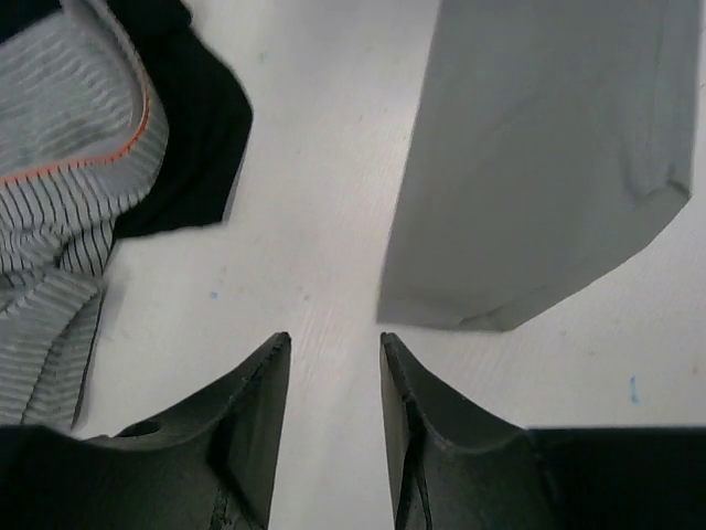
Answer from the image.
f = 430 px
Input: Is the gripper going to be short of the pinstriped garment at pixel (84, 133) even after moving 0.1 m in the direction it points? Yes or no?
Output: yes
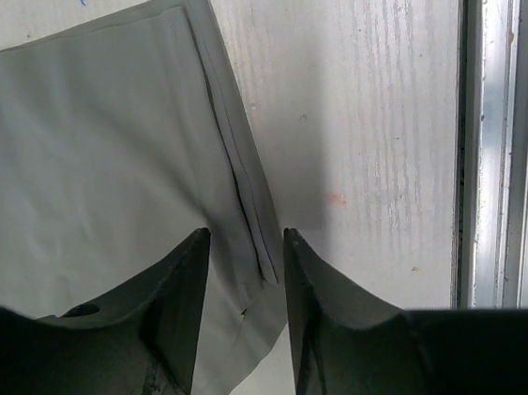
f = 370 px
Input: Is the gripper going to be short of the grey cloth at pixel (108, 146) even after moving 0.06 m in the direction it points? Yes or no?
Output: no
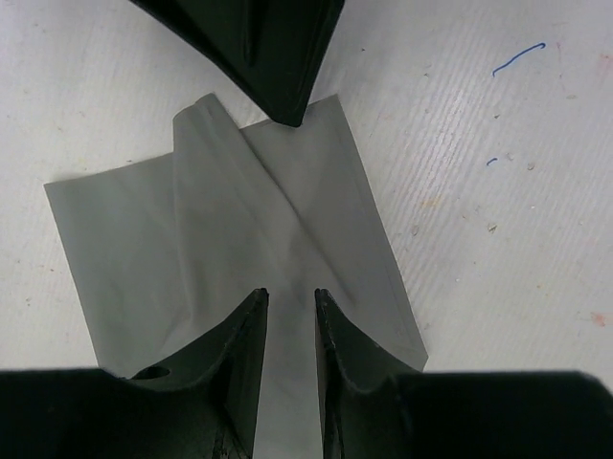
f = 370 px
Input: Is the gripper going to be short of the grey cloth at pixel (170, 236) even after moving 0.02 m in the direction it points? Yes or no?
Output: yes
